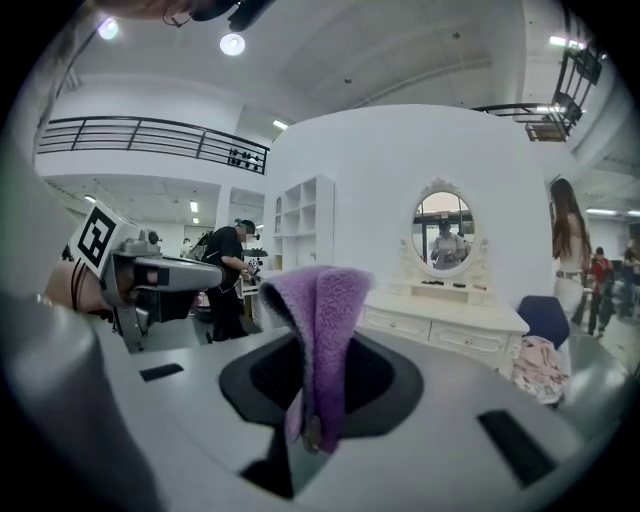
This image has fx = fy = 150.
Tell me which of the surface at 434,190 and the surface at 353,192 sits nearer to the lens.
The surface at 434,190.
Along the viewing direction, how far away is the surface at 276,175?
2.83 m.
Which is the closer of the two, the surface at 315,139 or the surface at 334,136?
The surface at 334,136.
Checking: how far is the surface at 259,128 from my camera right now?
3.51 m.
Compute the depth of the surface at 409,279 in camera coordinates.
1.05 m.
